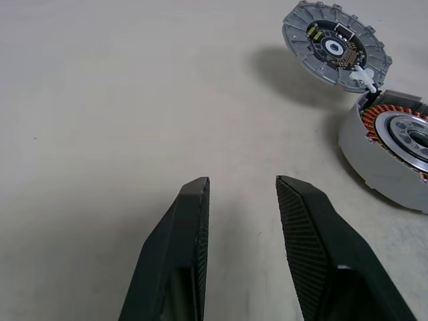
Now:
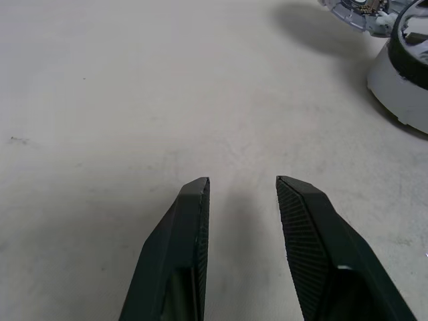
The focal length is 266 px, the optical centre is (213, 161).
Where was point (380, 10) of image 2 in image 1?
[357, 64]
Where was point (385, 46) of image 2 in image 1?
[357, 103]
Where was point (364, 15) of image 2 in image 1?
[338, 69]
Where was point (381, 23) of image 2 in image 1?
[355, 78]
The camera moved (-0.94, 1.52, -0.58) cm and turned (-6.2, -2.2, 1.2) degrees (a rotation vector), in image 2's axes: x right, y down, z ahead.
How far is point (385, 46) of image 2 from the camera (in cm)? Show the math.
Match in image 1: (357, 103)
Lens distortion: small
Without the rotation = (357, 103) rotated by (6.2, 2.2, -1.2) degrees = (374, 67)
Shift in y = 67 − 46 = 21 px
Pixels from centre = 67 − 161 = -94 px
Depth = (focal length × move down − pixels from centre × move ahead) / shift = (266 × 1.52 − (-94) × (-0.58)) / 21 = (404.32 − 54.52) / 21 = 349.8 / 21 = 16.7 cm
